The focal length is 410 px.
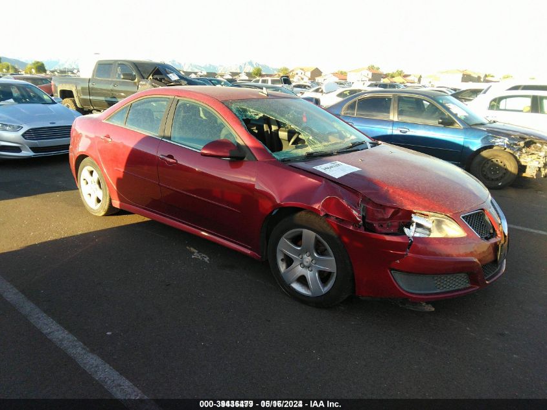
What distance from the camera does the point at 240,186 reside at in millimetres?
3381

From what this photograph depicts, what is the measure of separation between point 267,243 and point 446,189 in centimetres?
148

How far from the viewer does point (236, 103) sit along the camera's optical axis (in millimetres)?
3795

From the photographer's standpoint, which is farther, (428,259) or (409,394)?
(428,259)

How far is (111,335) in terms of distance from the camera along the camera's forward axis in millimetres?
2773

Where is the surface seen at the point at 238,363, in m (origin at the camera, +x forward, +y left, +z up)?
(2.54, 0.21, -0.98)

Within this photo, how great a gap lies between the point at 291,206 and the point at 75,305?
1804 mm

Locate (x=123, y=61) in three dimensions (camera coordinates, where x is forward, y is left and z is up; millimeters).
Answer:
(11700, 4287, 4093)

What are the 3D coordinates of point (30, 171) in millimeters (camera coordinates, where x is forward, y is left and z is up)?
(7176, 4266, 591)

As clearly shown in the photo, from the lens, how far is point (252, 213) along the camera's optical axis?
11.0 ft

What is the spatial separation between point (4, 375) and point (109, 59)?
11.5 metres

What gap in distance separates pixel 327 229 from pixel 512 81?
468 inches

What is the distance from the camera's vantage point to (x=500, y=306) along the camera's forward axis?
3.20 meters

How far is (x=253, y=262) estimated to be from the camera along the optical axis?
3885mm

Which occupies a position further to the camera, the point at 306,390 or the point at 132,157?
the point at 132,157

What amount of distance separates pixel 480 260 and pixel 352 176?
1080mm

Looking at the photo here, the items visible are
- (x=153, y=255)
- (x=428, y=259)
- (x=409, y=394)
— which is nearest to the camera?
(x=409, y=394)

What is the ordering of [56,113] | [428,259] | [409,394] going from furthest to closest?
1. [56,113]
2. [428,259]
3. [409,394]

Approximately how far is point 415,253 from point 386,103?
517 cm

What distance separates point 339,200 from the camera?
9.43 feet

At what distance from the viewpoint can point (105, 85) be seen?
39.1 ft

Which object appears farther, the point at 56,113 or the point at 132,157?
the point at 56,113

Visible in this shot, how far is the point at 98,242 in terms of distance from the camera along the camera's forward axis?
13.9 feet
